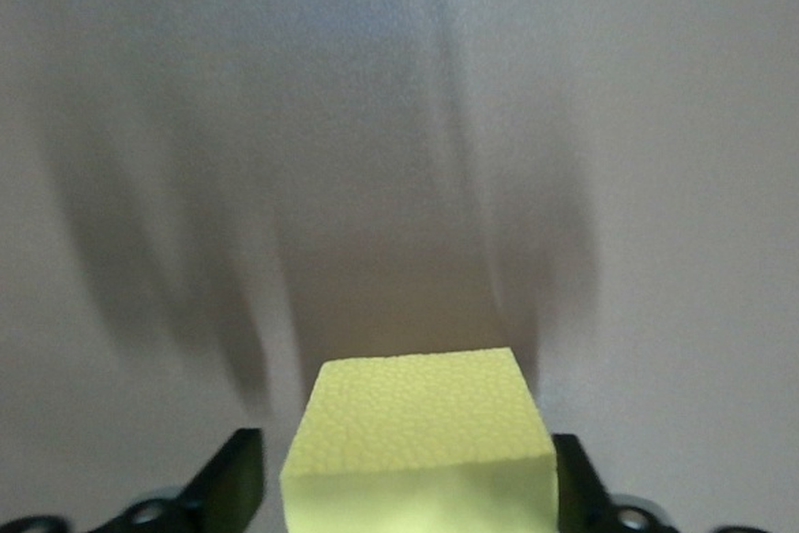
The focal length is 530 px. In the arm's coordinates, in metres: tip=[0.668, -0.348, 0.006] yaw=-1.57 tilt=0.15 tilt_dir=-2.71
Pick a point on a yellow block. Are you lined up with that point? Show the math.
Yellow block: at (419, 477)
Where the gripper would land: (407, 443)
Error right in the image ≈ 0.004 m
Error up in the image ≈ 0.028 m (as if seen from straight overhead; perspective puts the point's pixel below the landing spot)
Image right, in the arm's axes = (cos(yaw), sin(yaw)) = (cos(-1.57), sin(-1.57)) = (0.001, -1.000)
Image up, in the arm's axes = (-sin(yaw), cos(yaw)) = (1.000, 0.001)
Move = error right * image right + error up * image up = 0.004 * (0.001, -1.000) + 0.028 * (1.000, 0.001) = (0.028, -0.004) m
Goal = tip + move = (0.668, -0.348) + (0.028, -0.004) = (0.696, -0.352) m
Length of the move = sqrt(0.028^2 + (-0.004)^2) = 0.028 m
Lined up (within 0.02 m)? 0.028 >= 0.02, so no
